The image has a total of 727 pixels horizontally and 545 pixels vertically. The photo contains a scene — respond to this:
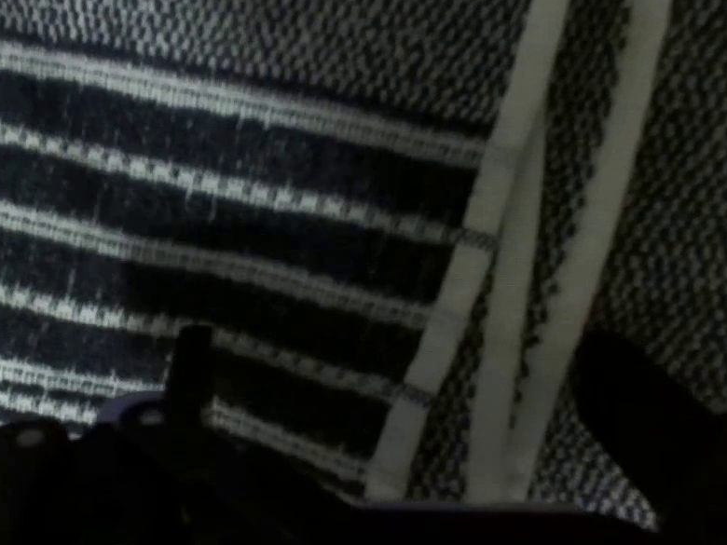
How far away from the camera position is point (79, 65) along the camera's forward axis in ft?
0.517

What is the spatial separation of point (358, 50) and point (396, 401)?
7.9cm

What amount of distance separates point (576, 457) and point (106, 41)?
144 millimetres

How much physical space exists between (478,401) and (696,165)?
0.068 m

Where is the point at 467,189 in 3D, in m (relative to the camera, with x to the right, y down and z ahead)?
(0.022, -0.018, 0.152)

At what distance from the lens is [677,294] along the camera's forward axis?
0.157m

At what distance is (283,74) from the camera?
15.2cm

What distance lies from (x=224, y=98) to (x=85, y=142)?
3.7 cm

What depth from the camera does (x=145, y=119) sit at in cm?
15.7

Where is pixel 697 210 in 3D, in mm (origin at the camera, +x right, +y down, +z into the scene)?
(70, -13, 156)

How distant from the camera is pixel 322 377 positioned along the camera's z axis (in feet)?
0.523

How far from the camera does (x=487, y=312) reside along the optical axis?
0.154 m

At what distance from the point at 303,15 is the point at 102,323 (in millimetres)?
88

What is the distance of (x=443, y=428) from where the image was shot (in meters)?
0.158

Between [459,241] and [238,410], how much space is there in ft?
0.217

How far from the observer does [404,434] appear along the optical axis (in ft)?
0.521

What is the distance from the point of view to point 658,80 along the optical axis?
15.5 centimetres

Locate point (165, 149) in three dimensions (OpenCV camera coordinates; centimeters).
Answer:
(-4.7, -2.9, 15.7)
